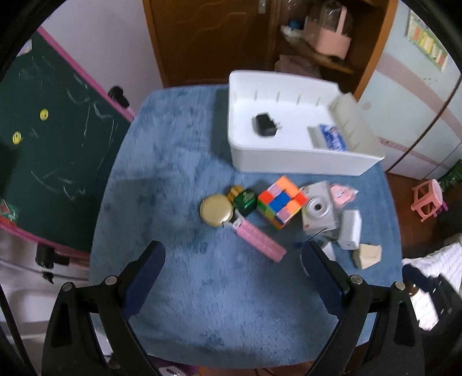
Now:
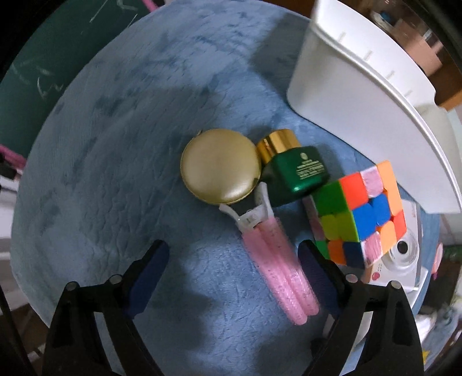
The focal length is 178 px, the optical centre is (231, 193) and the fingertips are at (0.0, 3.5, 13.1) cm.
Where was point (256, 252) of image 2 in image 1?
[244, 236]
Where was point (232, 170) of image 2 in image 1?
[222, 209]
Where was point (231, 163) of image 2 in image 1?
[220, 207]
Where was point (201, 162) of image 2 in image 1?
[209, 211]
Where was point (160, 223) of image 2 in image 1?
[200, 243]
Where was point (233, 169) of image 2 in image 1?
[222, 209]
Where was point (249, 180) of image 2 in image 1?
[230, 210]
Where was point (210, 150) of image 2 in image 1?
[210, 205]
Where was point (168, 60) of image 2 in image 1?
[168, 166]
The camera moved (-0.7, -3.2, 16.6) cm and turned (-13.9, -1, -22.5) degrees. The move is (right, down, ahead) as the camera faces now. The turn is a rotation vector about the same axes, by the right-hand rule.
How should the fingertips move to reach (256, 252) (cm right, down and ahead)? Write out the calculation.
Match in image 1: (244, 236)
Lens distortion: small
Without the rotation = (244, 236) rotated by (13.9, 1, 22.5) degrees = (238, 195)
Parallax in y = 195 - 252 = -57 px
Pixels from centre = 195 - 193 = 2 px
Depth = (focal length * move down - pixels from centre * move ahead) / parallax = (178 * (-3.2) - 2 * 16.6) / (-57) = (-569.6 - 33.2) / (-57) = -602.8 / (-57) = 10.6 cm
Right of the camera: about 1.6 cm
Down from the camera: about 3.7 cm
Offset = (right, down, depth) - fingertips = (1.6, 3.7, 10.6) - (0.0, 3.5, 13.1) = (1.6, 0.2, -2.5) cm
If I closed now, would that point be between the fingertips? yes
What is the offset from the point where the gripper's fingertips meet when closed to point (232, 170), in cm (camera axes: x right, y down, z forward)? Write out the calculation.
Match in image 1: (222, 209)
Lens distortion: small
Without the rotation = (222, 209) rotated by (13.9, 1, 22.5) degrees = (228, 163)
Parallax in y = 163 - 170 = -7 px, too small to triangulate
Depth: about 11.1 cm
Right of the camera = (x - centre x) * depth / focal length = (232 - 231) * 11.1 / 178 = 0.1 cm
Down from the camera = (y - centre y) * depth / focal length = (170 - 193) * 11.1 / 178 = -1.4 cm
Offset = (right, down, depth) - fingertips = (0.1, -1.4, 11.1) - (0.0, 3.5, 13.1) = (0.1, -4.9, -2.0) cm
If I closed now, would that point be between the fingertips? no
